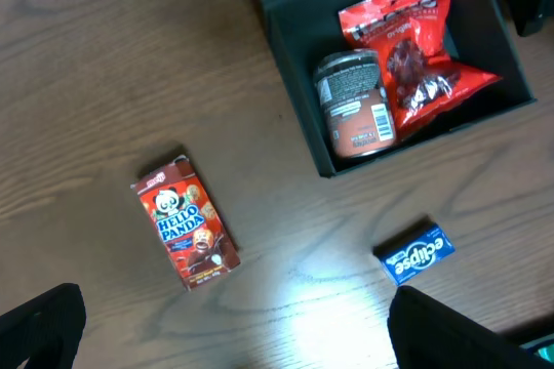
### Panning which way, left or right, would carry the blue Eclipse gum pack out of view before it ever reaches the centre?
Left

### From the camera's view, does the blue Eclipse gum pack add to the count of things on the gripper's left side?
No

